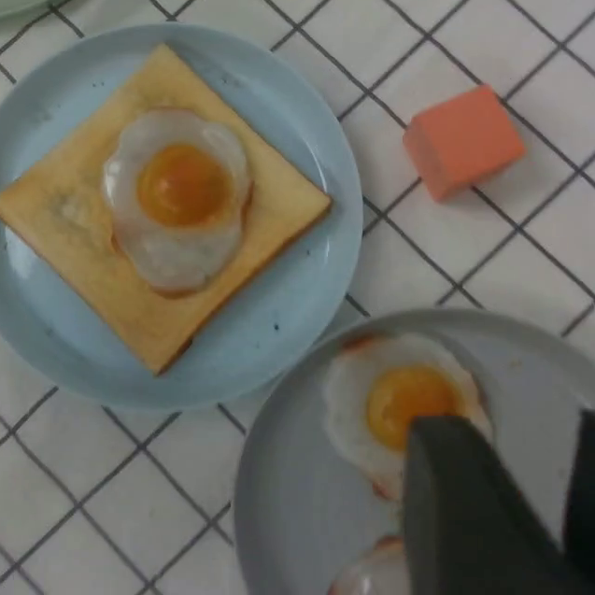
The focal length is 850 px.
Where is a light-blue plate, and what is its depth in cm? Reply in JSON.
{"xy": [252, 341], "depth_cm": 39.6}
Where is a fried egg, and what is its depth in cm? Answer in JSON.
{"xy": [177, 173], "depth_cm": 38.2}
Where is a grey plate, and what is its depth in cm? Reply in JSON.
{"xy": [310, 517], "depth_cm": 38.3}
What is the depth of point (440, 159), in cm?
36.8
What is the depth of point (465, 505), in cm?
8.7
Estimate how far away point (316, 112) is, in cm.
39.4
